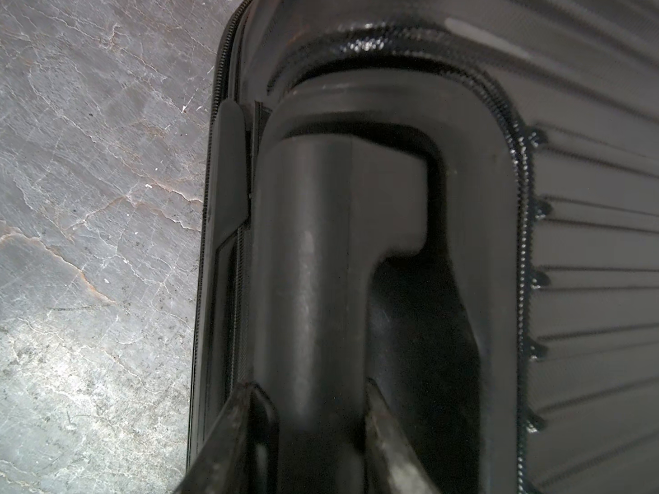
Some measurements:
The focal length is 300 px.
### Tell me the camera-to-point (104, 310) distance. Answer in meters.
Its depth is about 0.23 m.

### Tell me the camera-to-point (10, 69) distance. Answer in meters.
Its depth is about 0.20 m.

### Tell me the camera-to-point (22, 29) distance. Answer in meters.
Its depth is about 0.20 m.

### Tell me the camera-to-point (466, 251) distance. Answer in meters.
Its depth is about 0.09 m.

